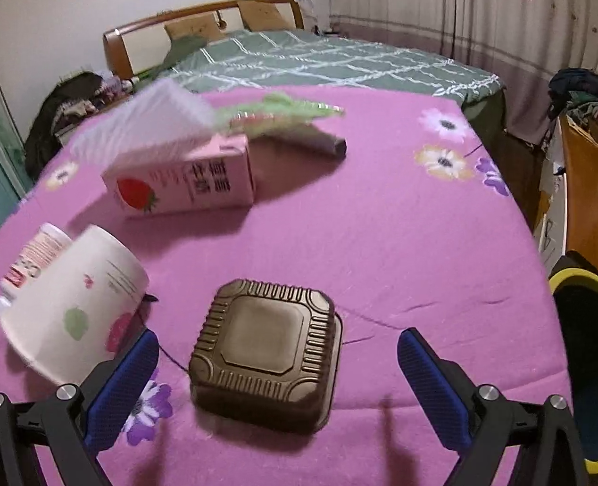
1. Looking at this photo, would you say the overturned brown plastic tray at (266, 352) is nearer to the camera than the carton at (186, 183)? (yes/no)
yes
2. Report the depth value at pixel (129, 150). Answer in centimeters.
20.8 centimeters
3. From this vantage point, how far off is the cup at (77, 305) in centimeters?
11.1 centimeters
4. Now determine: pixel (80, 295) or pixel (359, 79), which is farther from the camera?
pixel (359, 79)
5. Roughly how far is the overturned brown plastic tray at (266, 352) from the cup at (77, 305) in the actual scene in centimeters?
9.8 centimeters
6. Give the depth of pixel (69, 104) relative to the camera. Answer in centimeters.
124.9 centimeters
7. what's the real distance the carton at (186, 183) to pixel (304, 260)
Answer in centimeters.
10.6 centimeters
